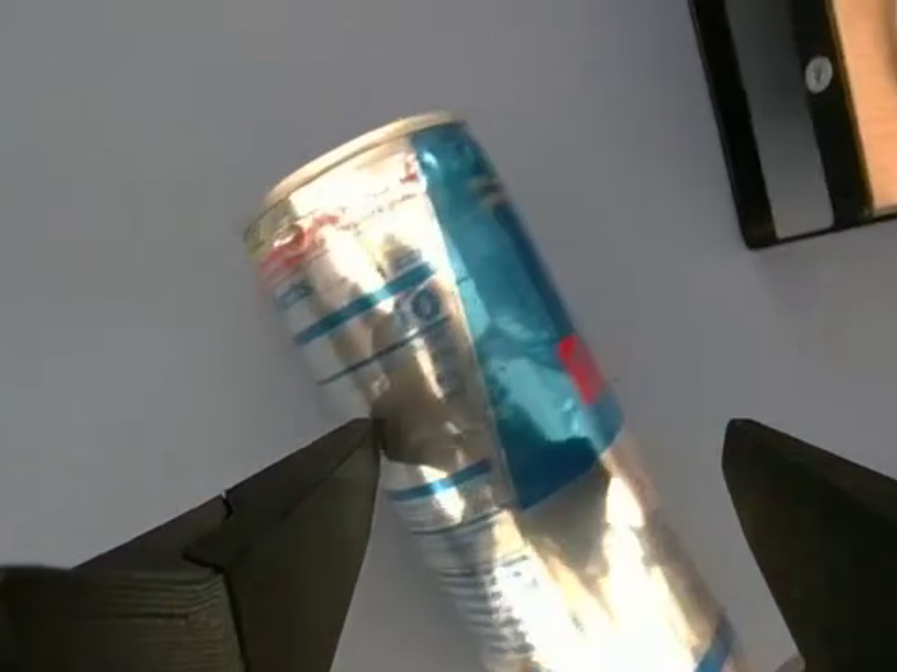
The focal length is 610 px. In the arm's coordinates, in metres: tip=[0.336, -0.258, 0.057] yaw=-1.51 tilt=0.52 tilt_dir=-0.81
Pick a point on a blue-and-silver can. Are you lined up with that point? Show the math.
Blue-and-silver can: at (453, 355)
Spot straight below the gripper: (552, 444)
Error right in the image ≈ -0.017 m
Error up in the image ≈ 0.016 m
Image right, in the arm's axes = (cos(yaw), sin(yaw)) = (cos(-1.51), sin(-1.51)) = (0.061, -0.998)
Image up, in the arm's axes = (-sin(yaw), cos(yaw)) = (0.998, 0.061)
Move = error right × image right + error up × image up = -0.017 × (0.061, -0.998) + 0.016 × (0.998, 0.061) = (0.015, 0.018) m
Target = tip + move = (0.336, -0.258) + (0.015, 0.018) = (0.351, -0.240) m
Distance to move = √(0.015² + 0.018²) = 0.023 m
Lined up (within 0.02 m)? 0.023 ≥ 0.02, so no
